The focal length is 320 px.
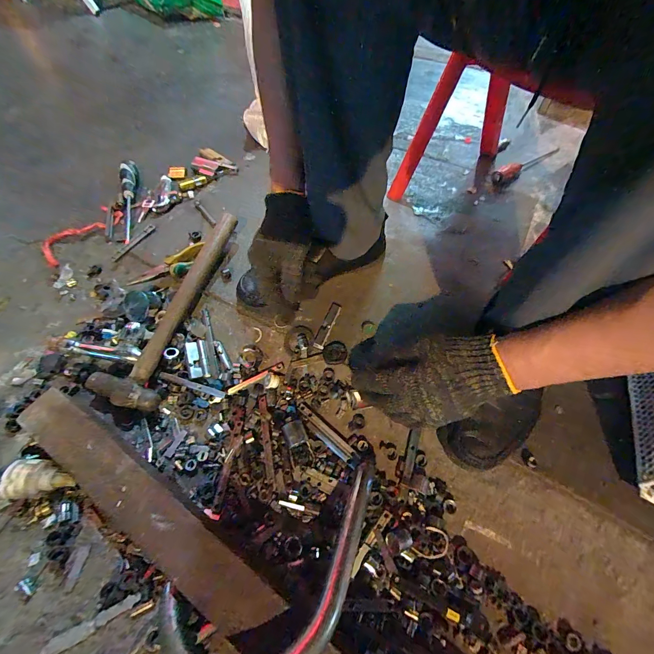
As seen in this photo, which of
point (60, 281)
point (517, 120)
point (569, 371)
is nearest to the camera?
point (569, 371)

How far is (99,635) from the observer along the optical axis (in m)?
0.30

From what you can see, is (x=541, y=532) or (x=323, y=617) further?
(x=541, y=532)

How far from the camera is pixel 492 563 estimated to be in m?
0.35

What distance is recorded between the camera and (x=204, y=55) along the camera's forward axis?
1338 mm

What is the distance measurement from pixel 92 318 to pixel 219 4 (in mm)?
1754

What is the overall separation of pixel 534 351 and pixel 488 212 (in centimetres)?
47.4

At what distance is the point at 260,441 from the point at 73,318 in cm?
35.8

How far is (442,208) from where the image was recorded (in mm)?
640

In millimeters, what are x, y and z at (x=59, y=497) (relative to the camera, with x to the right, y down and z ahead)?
(-301, 191, 356)

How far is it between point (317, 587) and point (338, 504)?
78mm

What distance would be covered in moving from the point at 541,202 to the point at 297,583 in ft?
2.59

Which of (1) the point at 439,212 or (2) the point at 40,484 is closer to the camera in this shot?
(2) the point at 40,484

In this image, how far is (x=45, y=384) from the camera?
43.4 centimetres

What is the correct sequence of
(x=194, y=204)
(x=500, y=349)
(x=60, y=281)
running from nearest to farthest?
(x=500, y=349) → (x=60, y=281) → (x=194, y=204)

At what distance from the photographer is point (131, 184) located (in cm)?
63.7

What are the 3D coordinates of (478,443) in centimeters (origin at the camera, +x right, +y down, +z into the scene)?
(16.7, 12.9, 35.1)

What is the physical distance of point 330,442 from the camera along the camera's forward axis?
406mm

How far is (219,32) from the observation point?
57.03 inches

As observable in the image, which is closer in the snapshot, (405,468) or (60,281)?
(405,468)

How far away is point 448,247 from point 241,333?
0.40 m

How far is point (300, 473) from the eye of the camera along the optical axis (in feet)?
1.28

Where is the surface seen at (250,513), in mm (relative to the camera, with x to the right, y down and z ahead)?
(-88, 215, 364)
